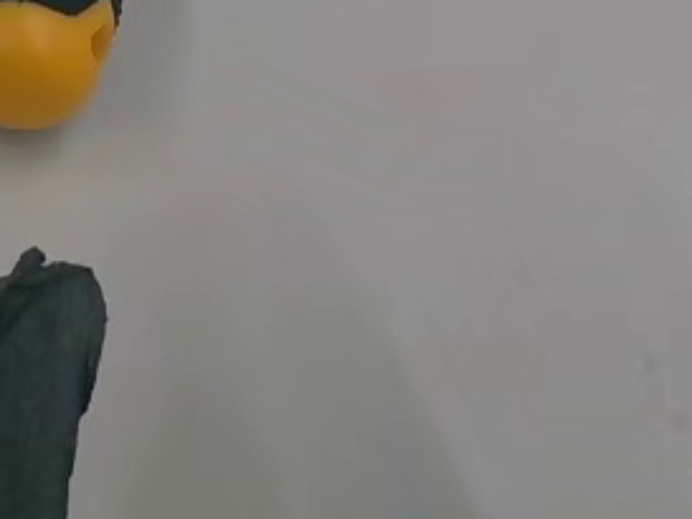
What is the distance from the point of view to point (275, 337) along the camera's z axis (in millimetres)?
143

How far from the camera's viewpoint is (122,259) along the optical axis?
140 mm

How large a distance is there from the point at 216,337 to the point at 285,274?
0.02 metres

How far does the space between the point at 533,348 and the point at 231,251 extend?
0.166 ft

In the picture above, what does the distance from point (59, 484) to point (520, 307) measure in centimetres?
9.3

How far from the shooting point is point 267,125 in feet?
0.54

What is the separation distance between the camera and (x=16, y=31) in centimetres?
12.7

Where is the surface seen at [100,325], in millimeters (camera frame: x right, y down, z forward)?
(-25, 6, 101)

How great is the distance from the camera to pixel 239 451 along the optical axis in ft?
0.43

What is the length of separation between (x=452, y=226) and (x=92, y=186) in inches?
2.33

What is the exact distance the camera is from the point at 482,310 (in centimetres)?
16.0

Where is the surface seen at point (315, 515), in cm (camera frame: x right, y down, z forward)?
(-0.4, 3.3, 13.0)

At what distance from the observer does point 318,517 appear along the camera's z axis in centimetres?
13.0

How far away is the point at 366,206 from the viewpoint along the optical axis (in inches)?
6.40

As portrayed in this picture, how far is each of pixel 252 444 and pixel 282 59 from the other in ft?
0.24

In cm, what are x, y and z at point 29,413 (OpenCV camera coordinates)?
(-2.5, 1.2, 8.1)

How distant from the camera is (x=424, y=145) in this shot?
17.5 cm
